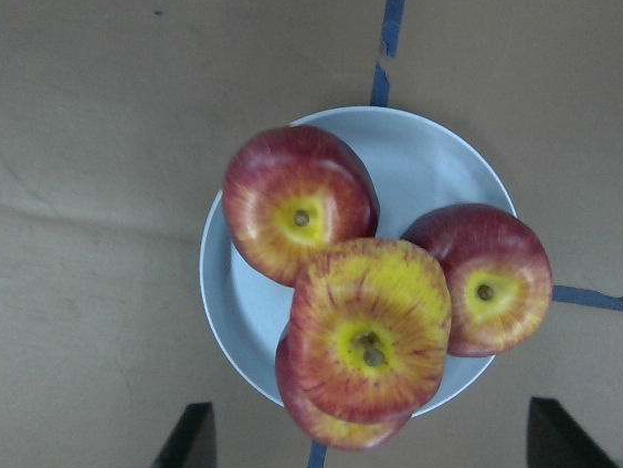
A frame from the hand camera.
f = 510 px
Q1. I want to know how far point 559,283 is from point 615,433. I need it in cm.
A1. 10.9 cm

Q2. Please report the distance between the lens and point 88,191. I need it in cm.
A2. 29.8 cm

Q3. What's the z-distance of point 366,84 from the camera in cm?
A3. 28.5 cm

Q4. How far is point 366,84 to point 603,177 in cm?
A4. 14.9 cm

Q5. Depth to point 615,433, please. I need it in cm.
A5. 32.3 cm

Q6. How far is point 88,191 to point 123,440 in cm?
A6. 15.6 cm

